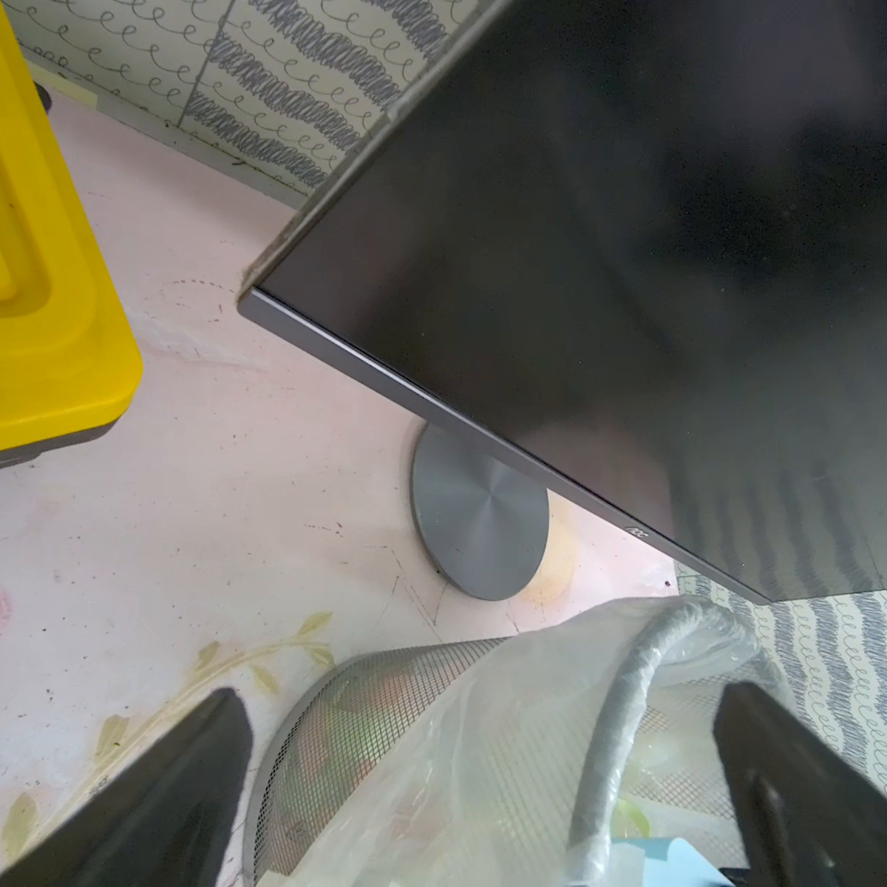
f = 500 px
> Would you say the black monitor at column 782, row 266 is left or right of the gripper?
Pretty sure it's right.
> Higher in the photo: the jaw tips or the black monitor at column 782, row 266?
The black monitor at column 782, row 266 is higher in the photo.
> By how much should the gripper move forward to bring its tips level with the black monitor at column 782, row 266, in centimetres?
I'd say 10.7 centimetres.
